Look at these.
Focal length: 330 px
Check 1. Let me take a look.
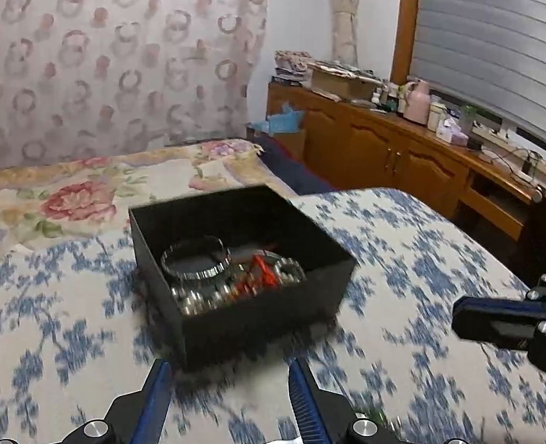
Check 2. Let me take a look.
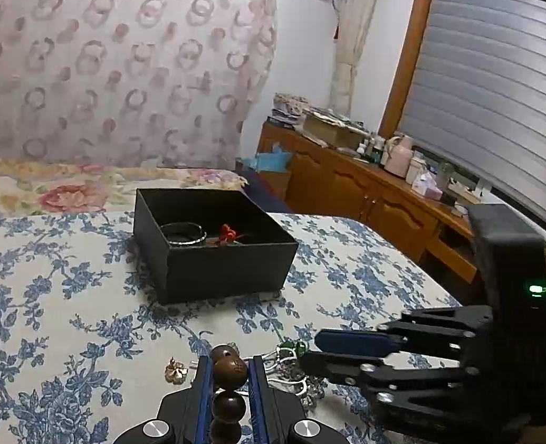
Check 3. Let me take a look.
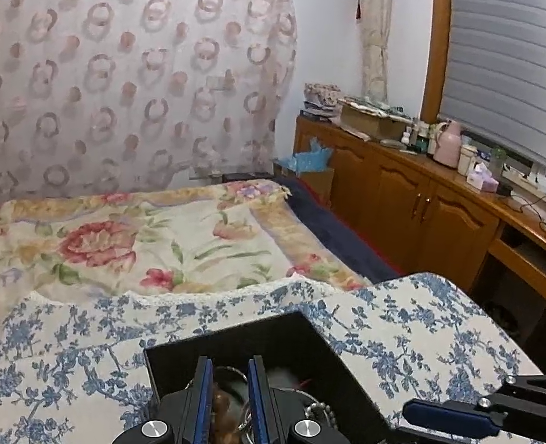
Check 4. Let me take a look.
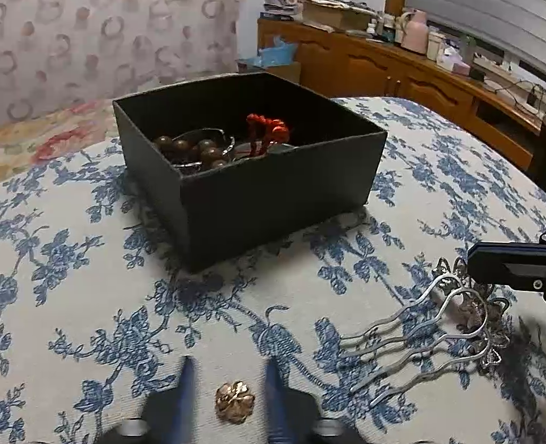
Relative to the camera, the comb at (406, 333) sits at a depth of 14cm.
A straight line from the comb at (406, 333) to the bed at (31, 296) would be 20cm long.
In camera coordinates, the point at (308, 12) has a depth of 162cm.
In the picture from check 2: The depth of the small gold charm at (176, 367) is 20cm.
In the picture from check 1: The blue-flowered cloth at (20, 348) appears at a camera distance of 17cm.
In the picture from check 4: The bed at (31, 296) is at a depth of 14cm.
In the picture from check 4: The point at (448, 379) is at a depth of 13cm.
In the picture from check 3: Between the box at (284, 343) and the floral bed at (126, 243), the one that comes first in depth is the box.
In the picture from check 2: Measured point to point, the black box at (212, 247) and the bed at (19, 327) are 17cm apart.
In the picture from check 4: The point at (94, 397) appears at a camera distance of 10cm.
